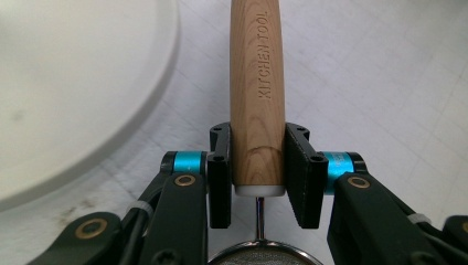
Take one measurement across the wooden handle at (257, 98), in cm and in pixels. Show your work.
Physical span ≈ 2.0 cm
Endpoints: (231, 98), (284, 98)
Apparent span = 284 - 231 = 53 px
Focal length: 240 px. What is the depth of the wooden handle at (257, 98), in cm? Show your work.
Distance from the camera = focal length · physical span / apparent span = 240 · 2.0 / 53 = 9.1 cm
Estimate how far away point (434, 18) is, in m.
0.190
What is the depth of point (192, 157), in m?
0.082
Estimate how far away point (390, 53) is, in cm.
17.0
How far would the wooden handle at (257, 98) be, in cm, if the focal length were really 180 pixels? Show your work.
Distance from the camera = focal length · physical span / apparent span = 180 · 2.0 / 53 = 6.8 cm
